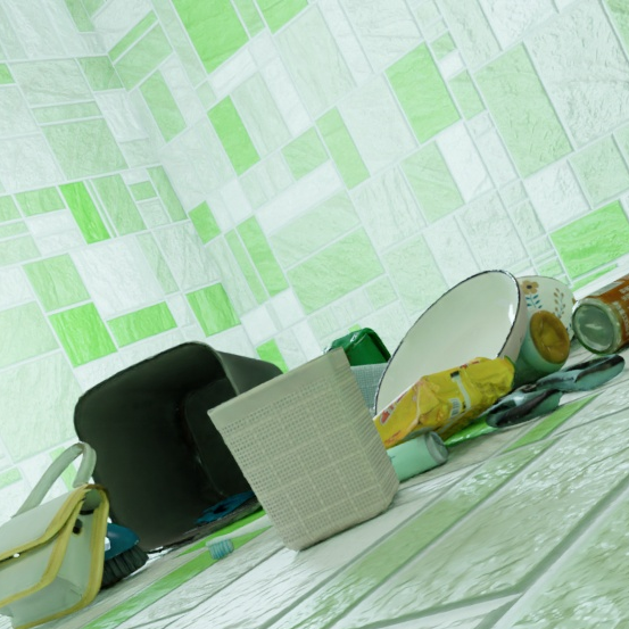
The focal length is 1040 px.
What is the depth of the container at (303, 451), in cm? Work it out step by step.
Opposite edges: (274, 377), (346, 529)
Real size: about 11.5 cm
Apparent size = sqrt((346 - 274)^2 + (529 - 377)^2) = 168 px
Distance from the camera = focal length * real size / apparent size = 1040 * 11.5 / 168 = 71.2 cm
